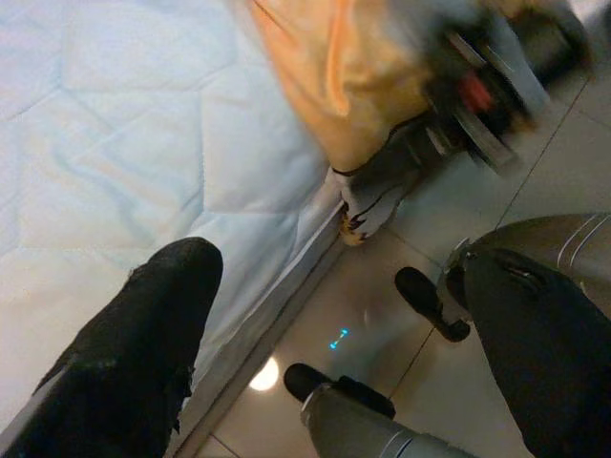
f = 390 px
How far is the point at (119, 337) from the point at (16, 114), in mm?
Approximately 265 mm.
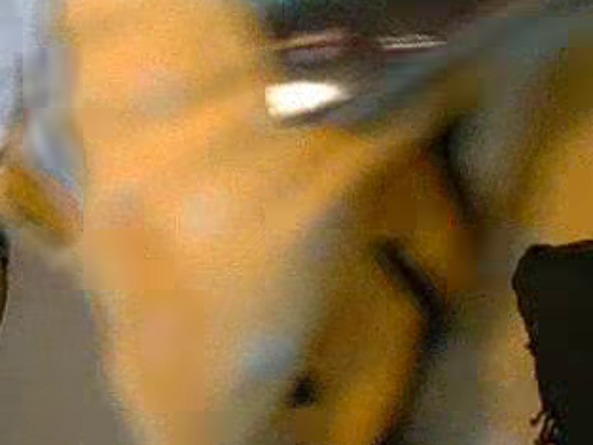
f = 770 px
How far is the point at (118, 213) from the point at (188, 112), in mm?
Approximately 28 mm.
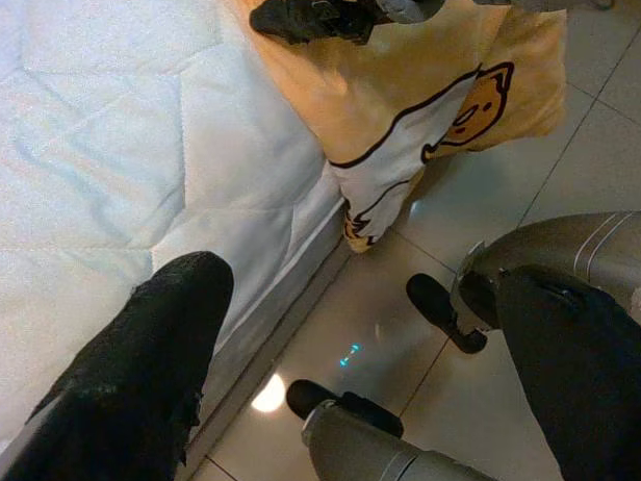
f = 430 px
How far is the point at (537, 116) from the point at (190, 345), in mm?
Approximately 486 mm.
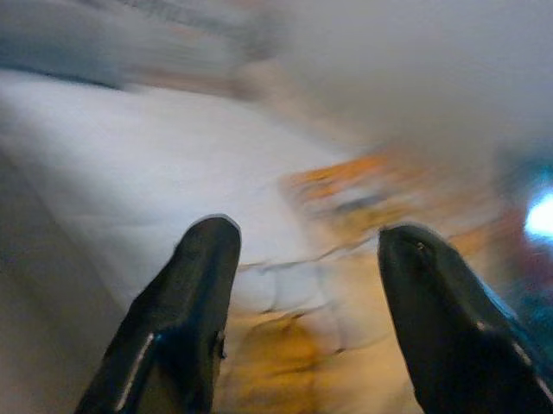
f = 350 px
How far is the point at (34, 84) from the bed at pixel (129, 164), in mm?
Approximately 396 mm.
